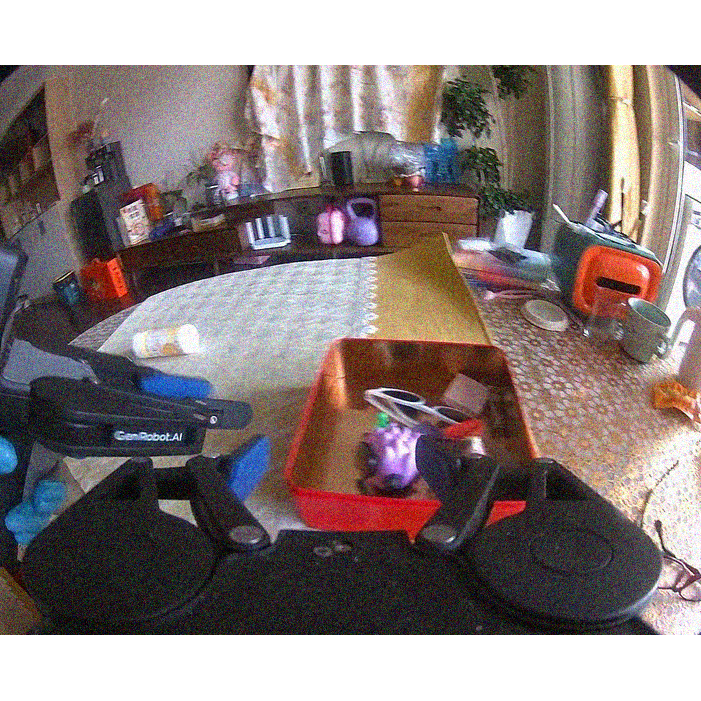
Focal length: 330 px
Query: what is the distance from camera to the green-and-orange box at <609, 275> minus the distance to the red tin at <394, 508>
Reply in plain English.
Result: The green-and-orange box at <609, 275> is more remote from the camera than the red tin at <394, 508> by 182 millimetres.
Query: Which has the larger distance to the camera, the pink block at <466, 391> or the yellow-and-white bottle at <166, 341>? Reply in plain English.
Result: Of the pink block at <466, 391> and the yellow-and-white bottle at <166, 341>, the one farther from the camera is the yellow-and-white bottle.
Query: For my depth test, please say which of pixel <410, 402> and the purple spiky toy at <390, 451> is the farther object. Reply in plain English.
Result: Depth comparison of pixel <410, 402> and the purple spiky toy at <390, 451>: the farther is pixel <410, 402>.
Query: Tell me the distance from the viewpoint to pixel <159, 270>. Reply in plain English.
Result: From the lens, pixel <159, 270> is about 2260 millimetres away.
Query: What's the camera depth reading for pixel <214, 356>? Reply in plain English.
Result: From the lens, pixel <214, 356> is about 451 millimetres away.
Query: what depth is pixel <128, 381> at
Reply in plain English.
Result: The depth at pixel <128, 381> is 185 millimetres.
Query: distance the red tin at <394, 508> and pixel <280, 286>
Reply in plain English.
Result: As the crow flies, the red tin at <394, 508> to pixel <280, 286> is 510 millimetres.
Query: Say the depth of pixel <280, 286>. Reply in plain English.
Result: The depth at pixel <280, 286> is 614 millimetres.
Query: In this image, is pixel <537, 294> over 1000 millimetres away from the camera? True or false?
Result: false
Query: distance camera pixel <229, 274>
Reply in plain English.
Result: The range from the camera to pixel <229, 274> is 698 millimetres.
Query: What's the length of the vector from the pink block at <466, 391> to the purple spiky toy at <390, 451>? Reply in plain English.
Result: The distance from the pink block at <466, 391> to the purple spiky toy at <390, 451> is 131 millimetres.
